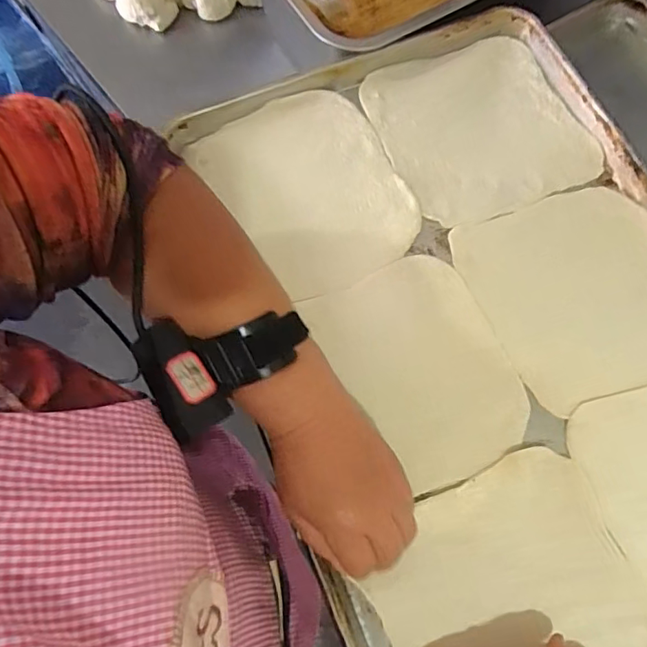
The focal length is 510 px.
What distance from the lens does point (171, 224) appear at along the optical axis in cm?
31.1

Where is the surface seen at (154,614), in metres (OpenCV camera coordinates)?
(-0.073, 0.129, 0.229)

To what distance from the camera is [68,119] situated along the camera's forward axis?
0.942 feet

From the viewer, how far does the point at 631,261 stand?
1.422 feet

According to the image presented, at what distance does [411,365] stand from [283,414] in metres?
0.15

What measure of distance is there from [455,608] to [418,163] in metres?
0.38

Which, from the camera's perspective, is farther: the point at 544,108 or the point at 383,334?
the point at 544,108

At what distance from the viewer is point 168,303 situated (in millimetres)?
318

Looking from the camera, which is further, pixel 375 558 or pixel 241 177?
pixel 241 177

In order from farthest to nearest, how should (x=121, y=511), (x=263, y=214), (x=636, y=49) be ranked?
(x=636, y=49) → (x=263, y=214) → (x=121, y=511)

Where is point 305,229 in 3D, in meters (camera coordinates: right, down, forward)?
(-0.012, -0.085, 0.471)

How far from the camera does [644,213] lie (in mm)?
443

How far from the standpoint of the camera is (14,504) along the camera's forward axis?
20.3cm

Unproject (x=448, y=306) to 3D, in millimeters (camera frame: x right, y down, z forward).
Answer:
(110, -13, 425)

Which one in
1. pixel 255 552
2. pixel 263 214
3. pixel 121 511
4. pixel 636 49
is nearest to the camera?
pixel 121 511

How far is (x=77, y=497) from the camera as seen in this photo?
0.729 ft

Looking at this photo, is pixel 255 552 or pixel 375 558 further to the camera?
pixel 255 552

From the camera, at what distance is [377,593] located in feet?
1.17

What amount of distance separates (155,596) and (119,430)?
7.7 centimetres

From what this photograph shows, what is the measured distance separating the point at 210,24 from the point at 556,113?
476 millimetres

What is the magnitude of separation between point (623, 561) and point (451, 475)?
0.472ft

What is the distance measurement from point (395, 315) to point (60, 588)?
0.981 ft

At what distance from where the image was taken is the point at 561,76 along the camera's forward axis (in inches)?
19.37
